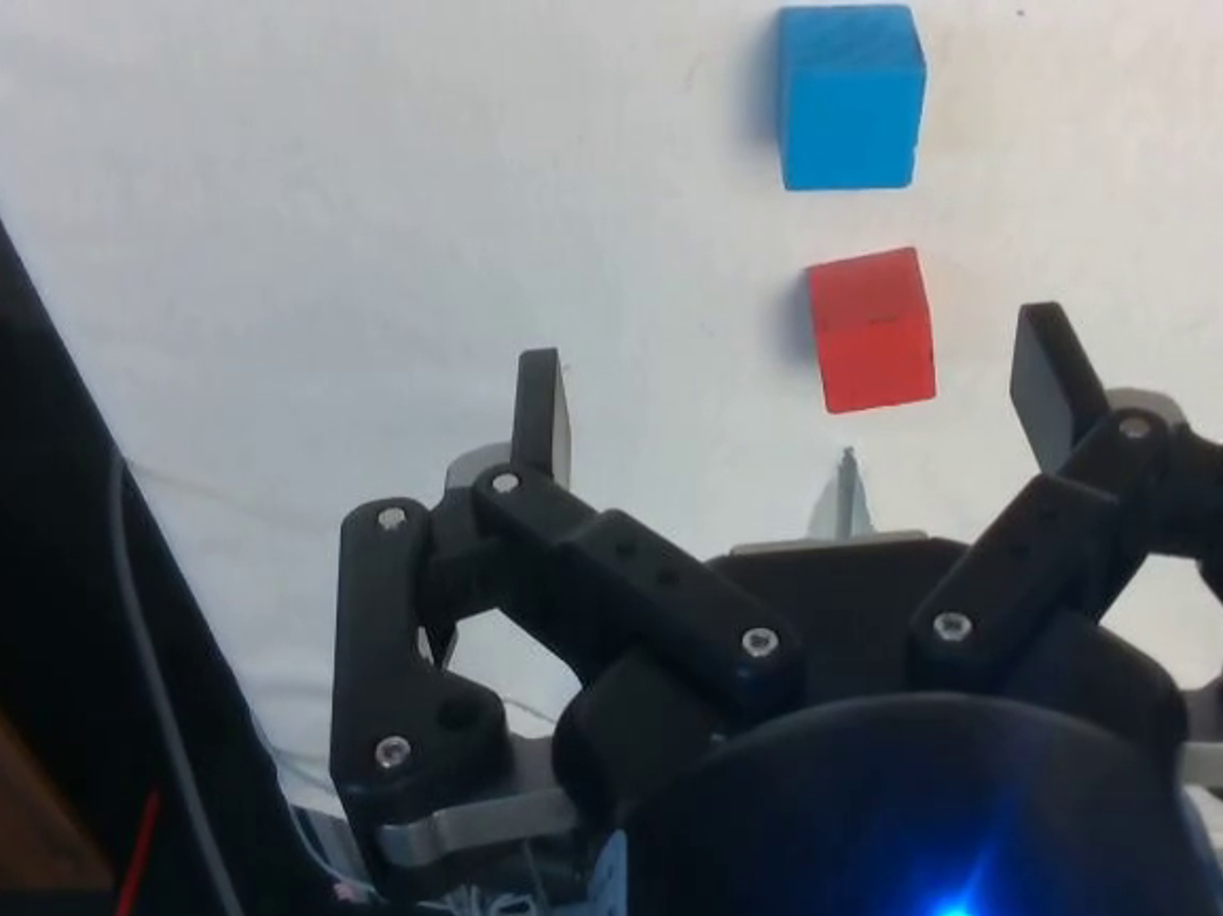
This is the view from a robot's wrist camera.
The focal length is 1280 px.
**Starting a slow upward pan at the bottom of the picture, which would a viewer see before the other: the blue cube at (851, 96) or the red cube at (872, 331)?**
The red cube

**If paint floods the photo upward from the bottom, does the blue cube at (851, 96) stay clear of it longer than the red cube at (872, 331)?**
Yes

